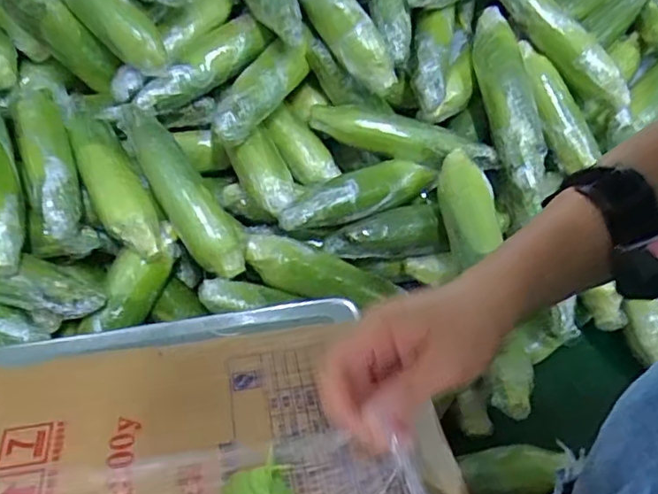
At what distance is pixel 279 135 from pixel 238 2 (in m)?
0.18

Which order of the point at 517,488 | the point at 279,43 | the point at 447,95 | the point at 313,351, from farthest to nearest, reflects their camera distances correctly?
the point at 447,95 > the point at 279,43 > the point at 517,488 > the point at 313,351

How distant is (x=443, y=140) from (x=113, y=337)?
470mm

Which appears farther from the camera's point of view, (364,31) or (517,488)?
(364,31)

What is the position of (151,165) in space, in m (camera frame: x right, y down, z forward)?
(-0.179, -0.083, 0.603)

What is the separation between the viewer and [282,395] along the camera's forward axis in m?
0.38

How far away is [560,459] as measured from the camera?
0.60 m

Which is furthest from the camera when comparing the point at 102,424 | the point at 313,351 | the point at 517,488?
the point at 517,488

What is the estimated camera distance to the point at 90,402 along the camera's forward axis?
0.36m

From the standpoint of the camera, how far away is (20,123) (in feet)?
2.08

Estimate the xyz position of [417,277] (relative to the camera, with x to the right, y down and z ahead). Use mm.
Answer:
(106, 36, 719)

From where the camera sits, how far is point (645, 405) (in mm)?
250

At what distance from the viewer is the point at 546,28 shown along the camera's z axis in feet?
2.44

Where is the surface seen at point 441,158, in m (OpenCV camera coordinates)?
(0.137, -0.108, 0.731)

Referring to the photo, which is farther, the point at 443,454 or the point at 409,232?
the point at 409,232

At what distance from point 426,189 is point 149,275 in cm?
35.3

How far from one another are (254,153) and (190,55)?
0.481 ft

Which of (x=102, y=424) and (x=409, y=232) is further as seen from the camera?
(x=409, y=232)

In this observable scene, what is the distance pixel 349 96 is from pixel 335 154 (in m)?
0.07

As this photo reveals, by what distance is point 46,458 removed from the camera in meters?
0.34

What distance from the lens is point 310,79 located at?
28.81 inches

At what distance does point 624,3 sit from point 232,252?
2.193 ft

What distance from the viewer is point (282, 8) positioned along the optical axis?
0.68 meters
